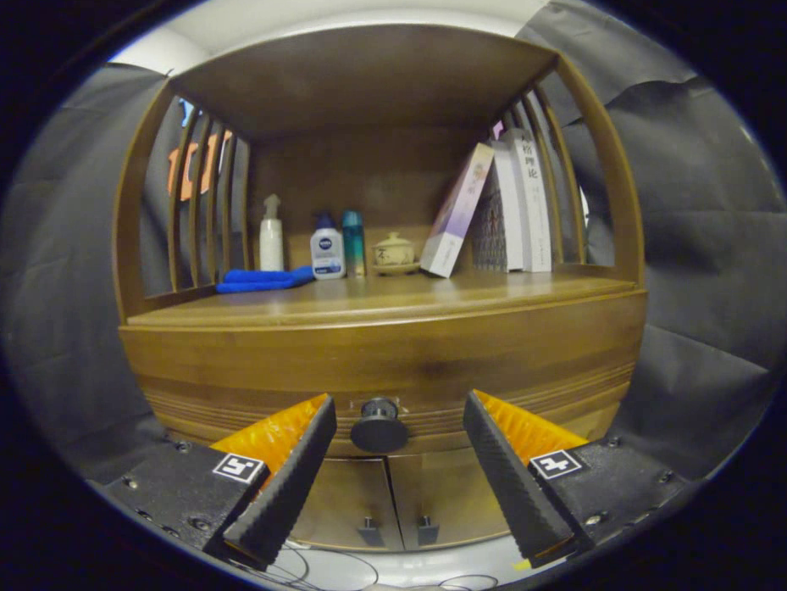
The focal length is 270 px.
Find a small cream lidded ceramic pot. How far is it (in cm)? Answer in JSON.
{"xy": [392, 253], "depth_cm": 45.5}
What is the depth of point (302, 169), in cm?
47.9
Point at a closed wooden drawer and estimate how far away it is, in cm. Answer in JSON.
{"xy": [392, 375], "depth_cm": 18.2}
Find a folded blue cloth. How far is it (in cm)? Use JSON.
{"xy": [263, 279], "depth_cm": 40.5}
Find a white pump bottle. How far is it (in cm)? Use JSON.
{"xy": [272, 237], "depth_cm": 46.2}
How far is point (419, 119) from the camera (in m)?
0.475
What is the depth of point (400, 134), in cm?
47.9
